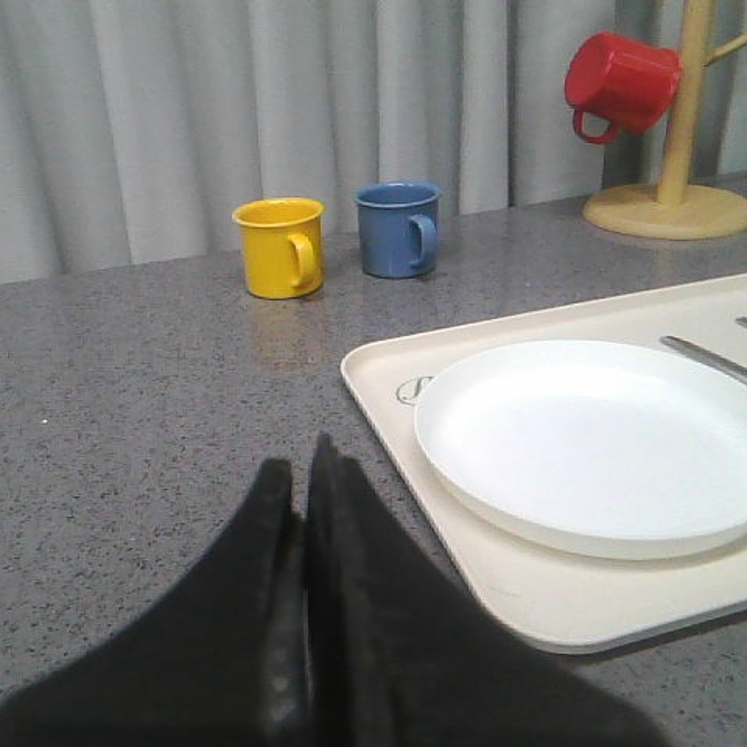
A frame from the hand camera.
* **the red cup_width:** 3.5 inches
* **sensor-to-wooden stand located at <674, 209> distance:** 28.8 inches
* **the red cup compared to the white plate, nearer:** the white plate
